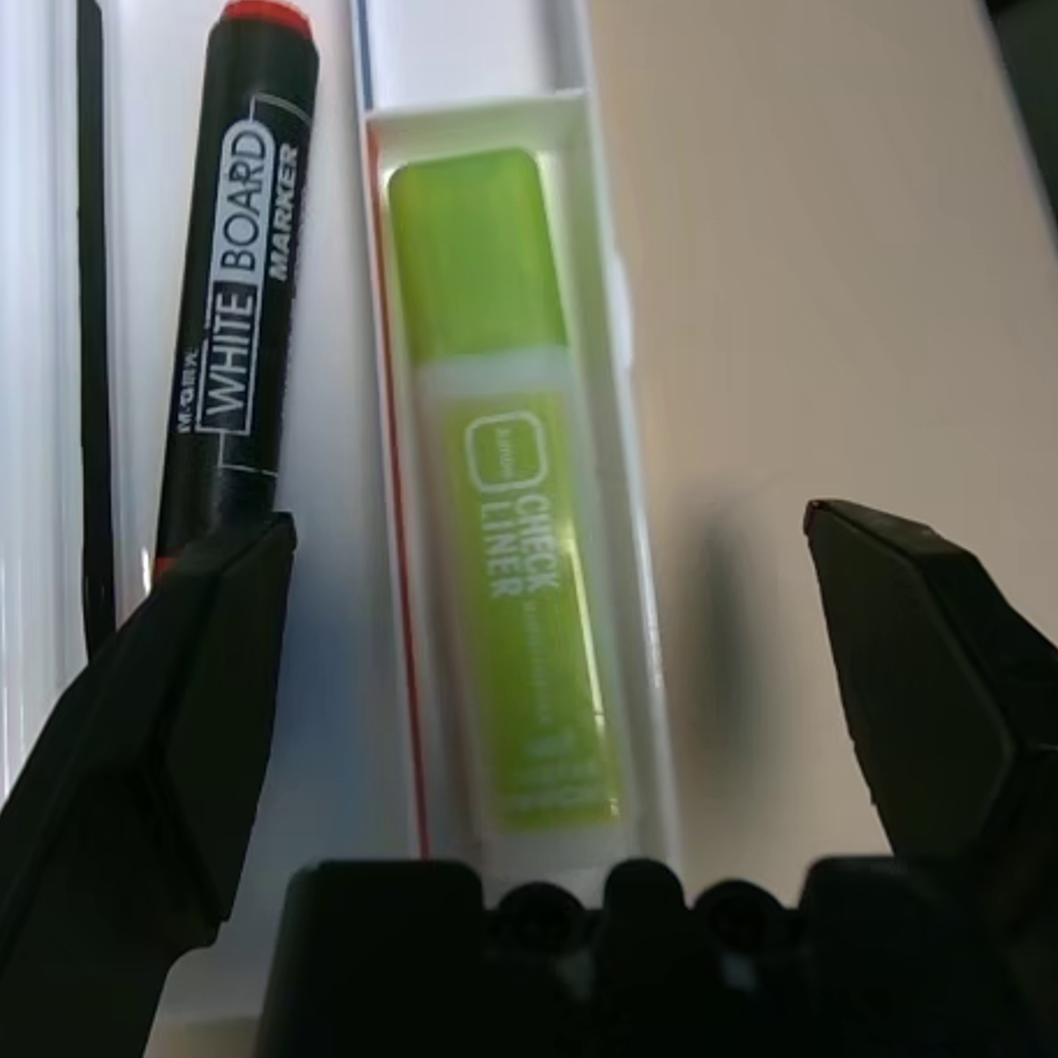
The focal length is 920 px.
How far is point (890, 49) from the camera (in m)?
0.174
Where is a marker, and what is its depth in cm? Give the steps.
Location: (221, 454)
Edge pixels: (184, 282), (292, 293)
Span in pixels = √((292 − 184)² + (293 − 282)²) = 109 px
Physical span ≈ 1.7 cm
Distance = focal length × physical span / span in pixels = 920 × 1.7 / 109 = 14.3 cm
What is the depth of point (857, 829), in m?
0.149
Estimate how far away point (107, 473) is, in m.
0.144
